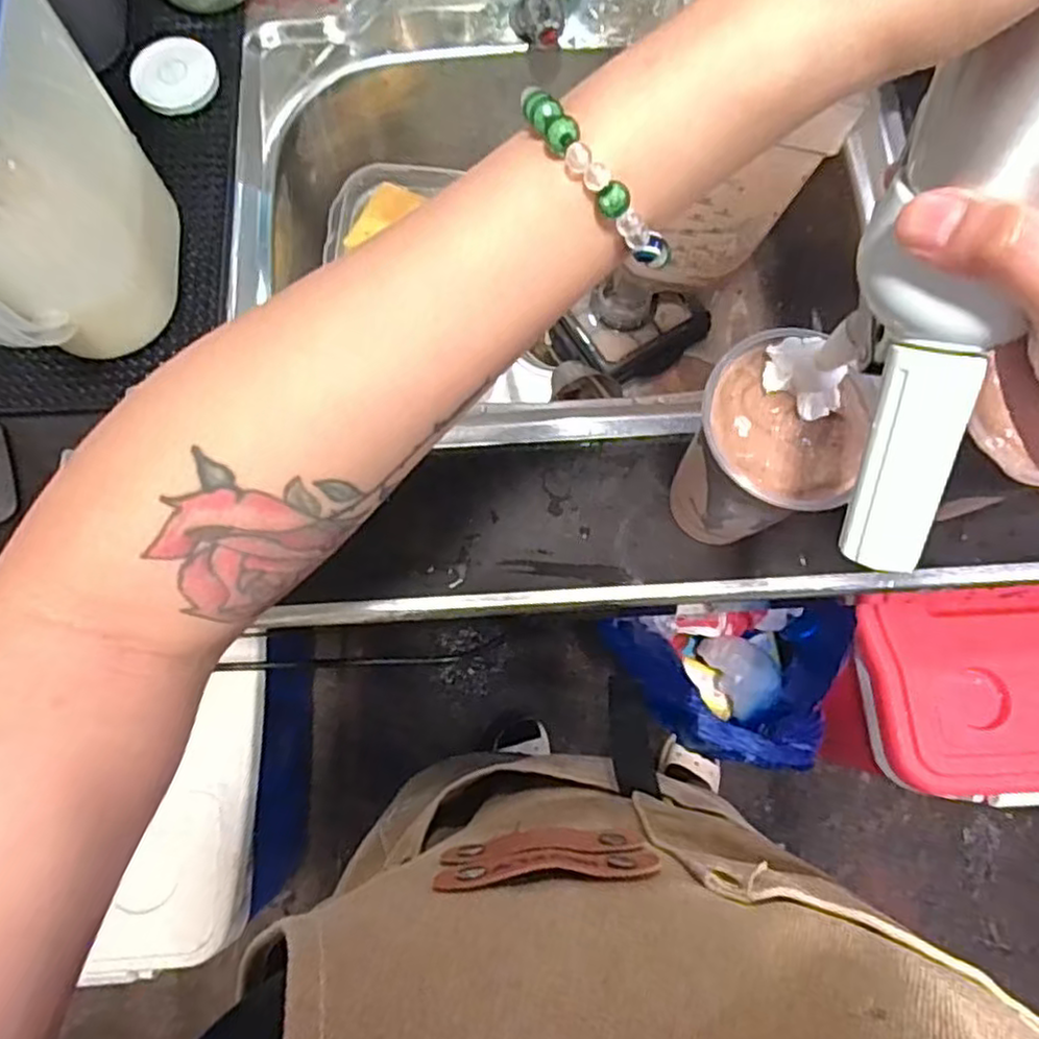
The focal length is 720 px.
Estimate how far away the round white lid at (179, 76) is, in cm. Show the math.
Edge pixels: (128, 76), (219, 76)
Real size ~ 7.2 cm
Size in the image = 219 - 128 = 91 px
Depth = focal length * real size / size in the image = 720 * 7.2 / 91 = 57.0 cm
